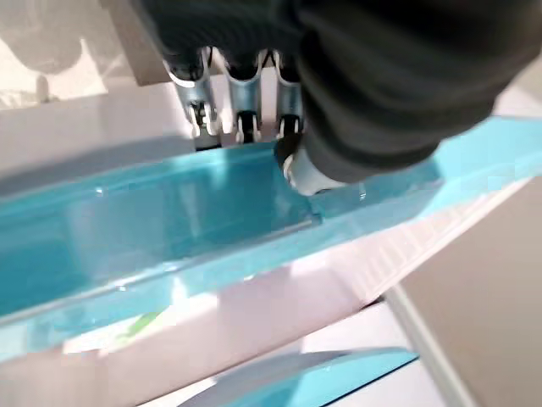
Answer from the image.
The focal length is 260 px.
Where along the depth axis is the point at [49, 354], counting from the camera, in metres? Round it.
Depth: 0.26 m.

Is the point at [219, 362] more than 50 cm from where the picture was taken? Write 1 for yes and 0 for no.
0

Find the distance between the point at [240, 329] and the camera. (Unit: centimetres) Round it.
33 cm, roughly.

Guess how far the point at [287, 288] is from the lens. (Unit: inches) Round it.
Somewhere near 14 in.

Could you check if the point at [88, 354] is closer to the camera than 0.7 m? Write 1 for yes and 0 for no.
1

